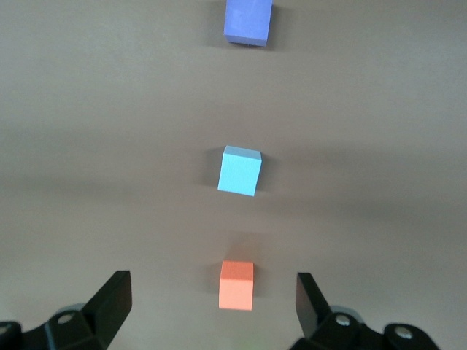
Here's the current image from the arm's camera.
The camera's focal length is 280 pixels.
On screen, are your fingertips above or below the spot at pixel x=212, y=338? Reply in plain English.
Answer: The fingertips appear above the spot at pixel x=212, y=338 in the picture.
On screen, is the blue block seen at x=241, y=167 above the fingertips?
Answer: Yes.
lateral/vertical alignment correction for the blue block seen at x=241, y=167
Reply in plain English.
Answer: Adjust 2.2 cm right and 4.2 cm up.
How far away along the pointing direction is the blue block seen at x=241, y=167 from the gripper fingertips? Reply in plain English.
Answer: About 27.6 cm, forward only.
